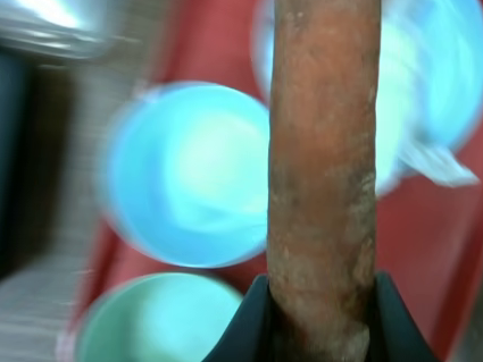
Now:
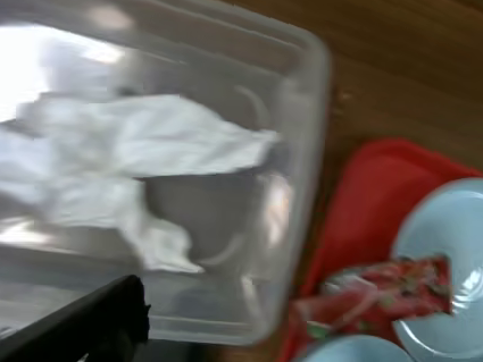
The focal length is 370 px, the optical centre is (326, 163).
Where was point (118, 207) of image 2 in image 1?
out of view
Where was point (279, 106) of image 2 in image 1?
out of view
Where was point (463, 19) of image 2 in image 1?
out of view
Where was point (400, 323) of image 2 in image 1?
hidden
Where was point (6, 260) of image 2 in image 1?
out of view
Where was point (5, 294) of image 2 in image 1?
out of view
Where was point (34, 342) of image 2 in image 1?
on the gripper
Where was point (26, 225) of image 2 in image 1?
out of view
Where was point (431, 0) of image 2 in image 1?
out of view
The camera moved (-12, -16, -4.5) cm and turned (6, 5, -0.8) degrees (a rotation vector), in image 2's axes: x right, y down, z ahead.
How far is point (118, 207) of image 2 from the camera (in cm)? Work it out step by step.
Match in image 1: out of view, so can't triangulate
Estimated depth ≈ 25.2 cm
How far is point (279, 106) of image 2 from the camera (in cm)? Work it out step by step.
Match in image 1: out of view, so can't triangulate
Estimated depth ≈ 30.4 cm
